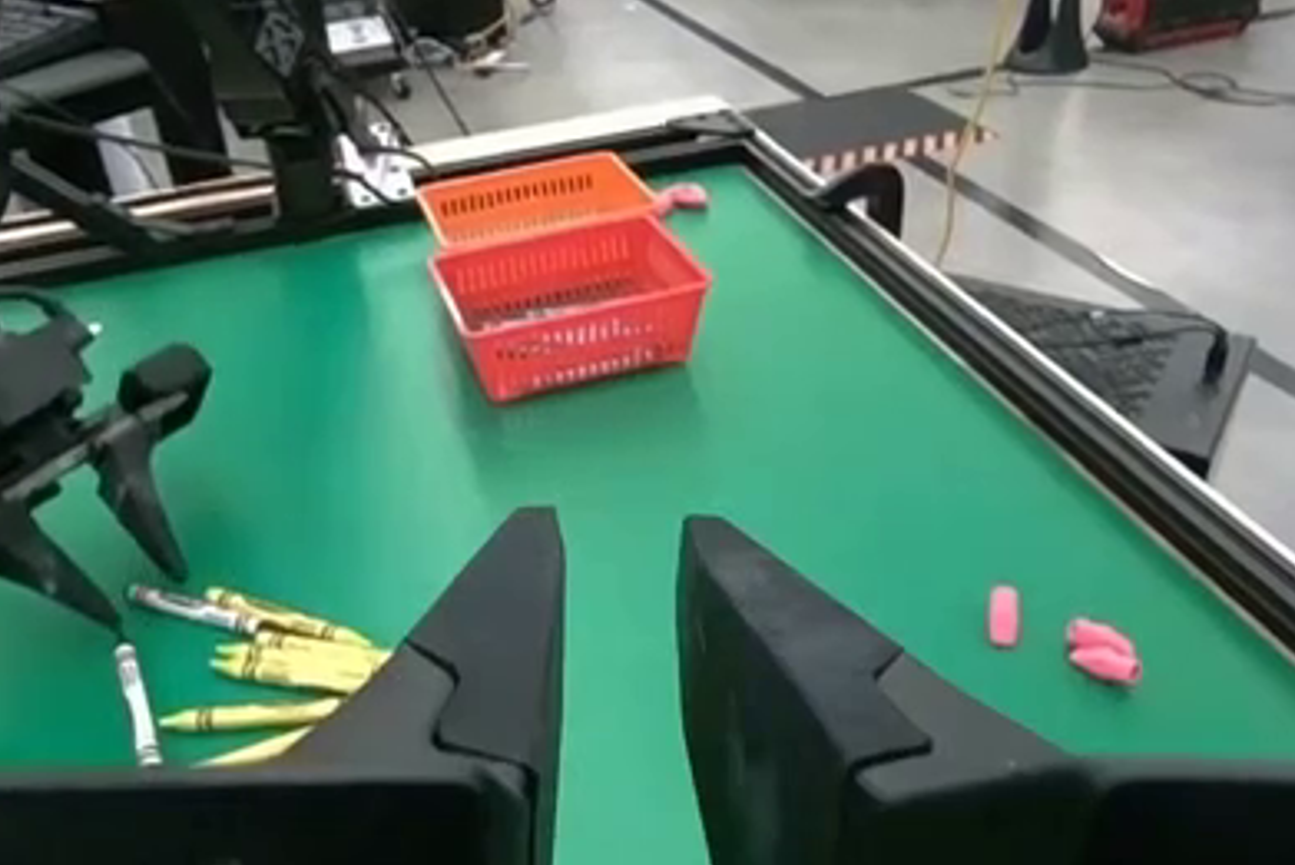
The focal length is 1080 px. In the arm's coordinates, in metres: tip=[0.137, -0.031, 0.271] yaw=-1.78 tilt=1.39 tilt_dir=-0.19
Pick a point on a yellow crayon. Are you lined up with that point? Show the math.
Yellow crayon: pixel (253, 717)
Spot straight below the gripper: below the picture
Error right in the picture ≈ -0.151 m
Error up in the picture ≈ 0.232 m
Picture right, in the arm's axes = (cos(yaw), sin(yaw)) = (cos(-1.78), sin(-1.78)) = (-0.208, -0.978)
Picture up, in the arm's axes = (-sin(yaw), cos(yaw)) = (0.978, -0.208)
Move = error right * picture right + error up * picture up = -0.151 * (-0.208, -0.978) + 0.232 * (0.978, -0.208) = (0.258, 0.099) m
Target = tip + move = (0.137, -0.031) + (0.258, 0.099) = (0.395, 0.068) m
Distance to move = sqrt(0.258^2 + 0.099^2) = 0.276 m
Lined up (within 0.02 m)? 0.276 >= 0.02, so no
